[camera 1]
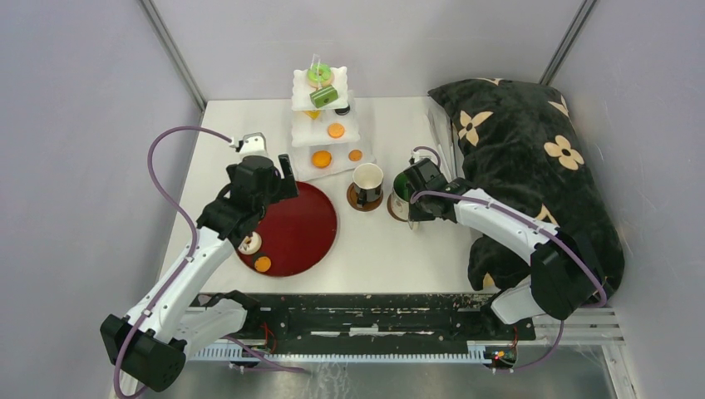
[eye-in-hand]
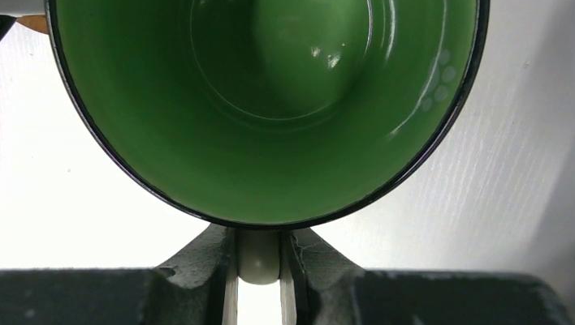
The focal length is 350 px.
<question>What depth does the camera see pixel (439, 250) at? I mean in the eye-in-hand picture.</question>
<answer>23.7 centimeters.</answer>
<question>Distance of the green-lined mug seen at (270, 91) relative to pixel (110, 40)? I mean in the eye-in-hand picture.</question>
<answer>9.5 centimeters.</answer>
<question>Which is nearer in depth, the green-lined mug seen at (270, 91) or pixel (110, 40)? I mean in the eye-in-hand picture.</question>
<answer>Pixel (110, 40).</answer>
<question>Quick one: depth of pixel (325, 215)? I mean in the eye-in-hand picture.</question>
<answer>10.3 centimeters.</answer>
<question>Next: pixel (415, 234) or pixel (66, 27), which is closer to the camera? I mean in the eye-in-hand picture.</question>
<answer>Pixel (66, 27).</answer>
